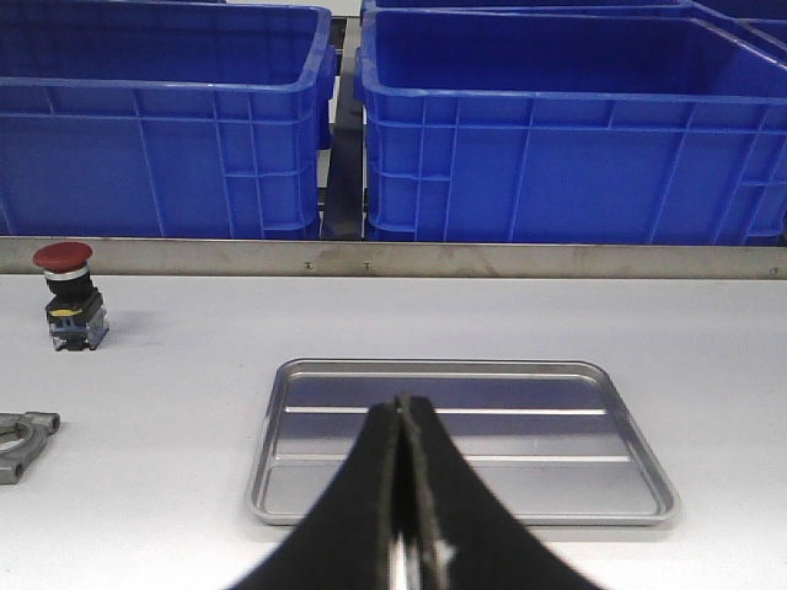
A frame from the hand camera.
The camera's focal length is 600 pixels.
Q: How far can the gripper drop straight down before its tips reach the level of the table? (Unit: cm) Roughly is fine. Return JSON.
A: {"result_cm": 18}
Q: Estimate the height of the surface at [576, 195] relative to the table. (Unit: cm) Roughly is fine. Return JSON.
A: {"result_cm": 8}
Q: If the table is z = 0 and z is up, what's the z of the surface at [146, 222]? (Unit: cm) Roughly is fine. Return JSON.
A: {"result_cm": 5}
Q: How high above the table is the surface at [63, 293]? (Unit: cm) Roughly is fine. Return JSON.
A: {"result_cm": 5}
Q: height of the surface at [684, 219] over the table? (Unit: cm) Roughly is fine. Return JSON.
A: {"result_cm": 6}
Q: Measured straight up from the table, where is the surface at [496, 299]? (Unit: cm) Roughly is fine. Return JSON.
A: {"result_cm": 0}
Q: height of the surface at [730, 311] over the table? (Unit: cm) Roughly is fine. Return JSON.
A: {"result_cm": 0}
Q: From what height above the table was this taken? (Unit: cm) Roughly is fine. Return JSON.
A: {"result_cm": 26}
